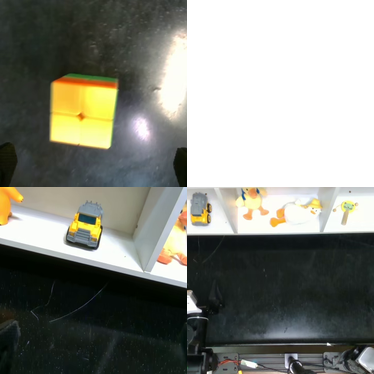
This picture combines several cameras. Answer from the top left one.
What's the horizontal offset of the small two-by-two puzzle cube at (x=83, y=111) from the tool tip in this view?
0.012 metres left.
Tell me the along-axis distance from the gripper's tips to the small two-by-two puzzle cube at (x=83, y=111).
About 0.041 metres.
